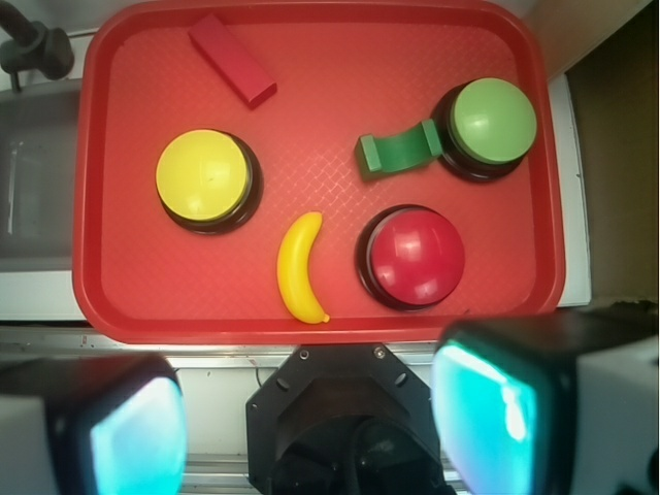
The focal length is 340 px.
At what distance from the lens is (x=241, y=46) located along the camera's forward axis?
278 mm

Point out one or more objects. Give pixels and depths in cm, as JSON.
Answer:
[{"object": "tray", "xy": [104, 299], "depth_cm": 27.6}, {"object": "yellow button", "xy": [204, 177], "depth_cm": 25.1}]

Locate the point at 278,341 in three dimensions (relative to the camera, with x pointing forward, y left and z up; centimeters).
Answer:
(26.8, 2.7, -7.0)

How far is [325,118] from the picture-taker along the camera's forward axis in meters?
0.290

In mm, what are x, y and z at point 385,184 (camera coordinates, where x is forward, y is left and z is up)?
(288, -61, 58)

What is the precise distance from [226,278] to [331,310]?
0.091 metres

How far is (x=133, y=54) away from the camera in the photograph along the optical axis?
0.954 feet

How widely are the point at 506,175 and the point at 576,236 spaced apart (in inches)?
3.47

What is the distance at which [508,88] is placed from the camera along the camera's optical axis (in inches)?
10.36

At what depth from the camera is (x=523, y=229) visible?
0.288m

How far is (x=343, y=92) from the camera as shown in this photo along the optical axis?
0.291 metres

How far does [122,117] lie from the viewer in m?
0.287

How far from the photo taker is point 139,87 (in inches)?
11.37

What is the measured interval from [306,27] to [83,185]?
0.772 ft

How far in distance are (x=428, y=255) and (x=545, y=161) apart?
14.0cm
